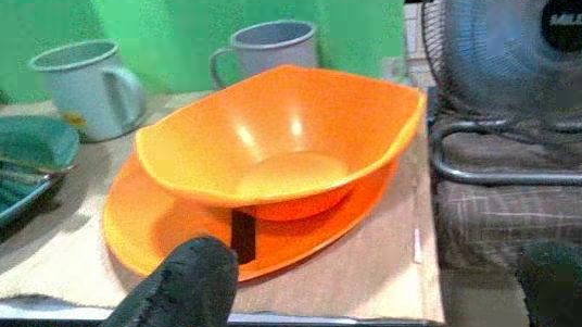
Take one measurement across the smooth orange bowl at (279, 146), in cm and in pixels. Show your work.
Actual span ≈ 17.0 cm
Edge pixels: (174, 192), (415, 89)
Span in pixels = sqrt((415 - 174)^2 + (192 - 89)^2) = 262 px
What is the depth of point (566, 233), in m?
0.691
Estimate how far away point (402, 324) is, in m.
0.240
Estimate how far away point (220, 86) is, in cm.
46.0
